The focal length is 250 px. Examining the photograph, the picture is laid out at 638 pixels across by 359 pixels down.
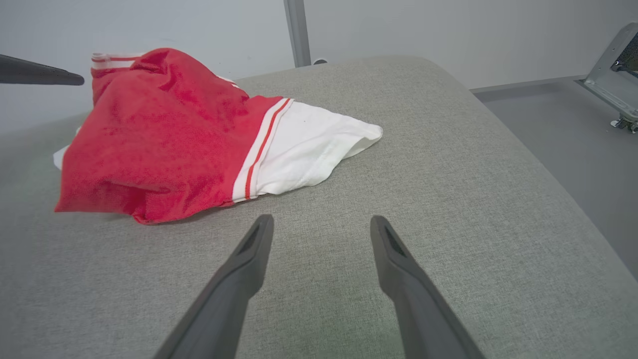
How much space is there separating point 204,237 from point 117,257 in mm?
73

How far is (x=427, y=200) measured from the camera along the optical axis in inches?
8.40

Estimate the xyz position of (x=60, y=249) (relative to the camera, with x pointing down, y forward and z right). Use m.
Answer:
(0.062, 0.207, -0.227)

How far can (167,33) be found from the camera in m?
0.487

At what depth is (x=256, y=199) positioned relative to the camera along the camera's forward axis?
0.222 m

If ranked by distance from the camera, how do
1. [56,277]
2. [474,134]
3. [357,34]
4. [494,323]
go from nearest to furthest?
[494,323]
[56,277]
[474,134]
[357,34]

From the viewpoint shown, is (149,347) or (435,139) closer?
(149,347)

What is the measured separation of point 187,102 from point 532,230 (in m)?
0.323

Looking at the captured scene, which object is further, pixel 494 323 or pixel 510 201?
pixel 510 201

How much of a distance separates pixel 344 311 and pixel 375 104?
0.235 metres

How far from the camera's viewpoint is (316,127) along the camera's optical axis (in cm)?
24.9

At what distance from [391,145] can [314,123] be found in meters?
0.083

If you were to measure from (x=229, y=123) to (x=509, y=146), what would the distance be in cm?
29.2

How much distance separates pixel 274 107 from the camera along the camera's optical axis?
0.894 feet

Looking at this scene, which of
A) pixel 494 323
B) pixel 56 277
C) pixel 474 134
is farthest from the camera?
pixel 474 134

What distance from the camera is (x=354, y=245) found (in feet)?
0.630

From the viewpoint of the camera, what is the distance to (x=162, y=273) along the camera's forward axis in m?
0.188

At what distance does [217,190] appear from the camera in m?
0.212

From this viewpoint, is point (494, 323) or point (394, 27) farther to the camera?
point (394, 27)

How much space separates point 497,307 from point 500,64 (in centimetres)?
83.2

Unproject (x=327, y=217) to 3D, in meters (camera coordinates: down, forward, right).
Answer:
(0.033, 0.207, 0.009)

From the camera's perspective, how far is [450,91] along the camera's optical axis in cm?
32.6

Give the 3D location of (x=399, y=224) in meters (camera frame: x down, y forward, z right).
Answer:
(0.037, 0.200, 0.067)
